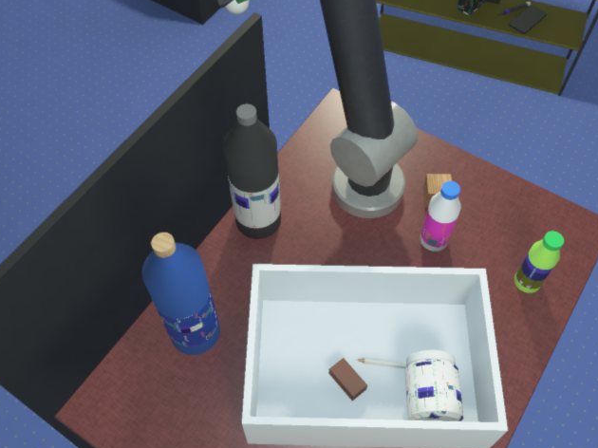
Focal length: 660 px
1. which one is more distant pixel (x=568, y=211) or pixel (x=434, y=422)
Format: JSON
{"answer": "pixel (x=568, y=211)"}
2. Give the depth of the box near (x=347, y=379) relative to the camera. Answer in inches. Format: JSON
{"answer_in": 42.5}
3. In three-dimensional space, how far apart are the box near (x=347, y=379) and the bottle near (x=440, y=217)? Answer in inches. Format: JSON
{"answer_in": 12.5}
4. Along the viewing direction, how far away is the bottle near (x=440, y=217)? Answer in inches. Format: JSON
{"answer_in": 44.8}
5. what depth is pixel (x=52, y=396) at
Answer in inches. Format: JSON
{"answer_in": 56.5}
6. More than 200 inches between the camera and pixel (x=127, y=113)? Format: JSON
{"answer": false}
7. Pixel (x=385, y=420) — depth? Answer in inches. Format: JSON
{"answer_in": 37.4}
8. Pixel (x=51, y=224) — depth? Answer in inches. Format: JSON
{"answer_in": 45.3}
